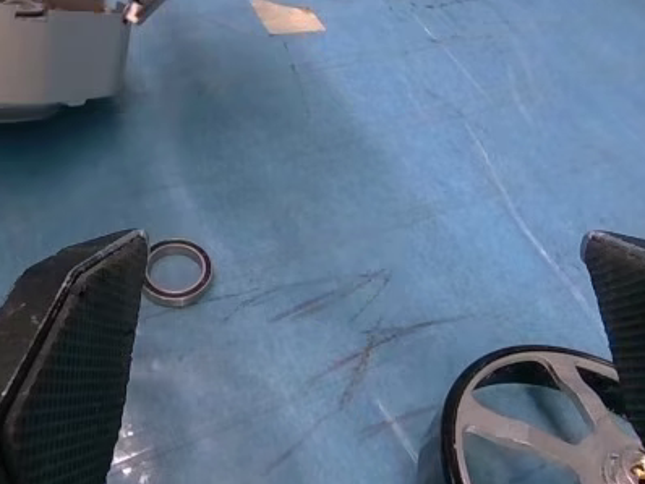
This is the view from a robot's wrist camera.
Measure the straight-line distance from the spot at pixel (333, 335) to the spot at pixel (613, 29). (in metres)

Somewhere around 0.245 m.

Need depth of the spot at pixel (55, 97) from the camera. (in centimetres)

Roughly 16.4 cm.

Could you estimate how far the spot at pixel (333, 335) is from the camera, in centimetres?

Close to 17.6 cm.

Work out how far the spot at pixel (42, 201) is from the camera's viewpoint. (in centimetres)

18.5 cm.

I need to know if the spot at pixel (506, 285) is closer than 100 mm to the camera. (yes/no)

No.

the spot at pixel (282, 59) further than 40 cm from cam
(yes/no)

No.

